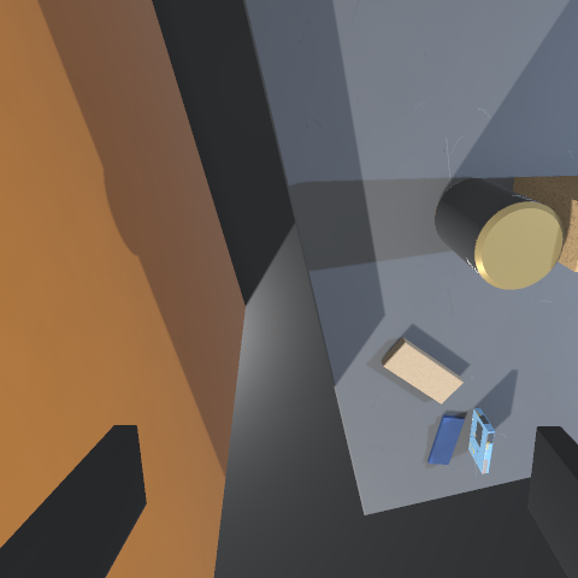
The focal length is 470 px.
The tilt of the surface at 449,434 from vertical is 90°.
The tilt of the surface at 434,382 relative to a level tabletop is 0°.
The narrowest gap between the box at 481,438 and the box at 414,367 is 47 mm.
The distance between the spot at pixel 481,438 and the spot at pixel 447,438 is 43 mm.
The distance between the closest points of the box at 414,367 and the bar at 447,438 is 27 mm.
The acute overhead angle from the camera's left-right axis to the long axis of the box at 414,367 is 37°.
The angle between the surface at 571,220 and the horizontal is 90°.
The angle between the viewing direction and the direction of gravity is 24°.
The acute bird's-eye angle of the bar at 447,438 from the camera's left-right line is 82°.
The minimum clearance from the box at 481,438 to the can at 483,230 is 209 mm.
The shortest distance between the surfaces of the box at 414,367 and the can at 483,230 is 113 mm.
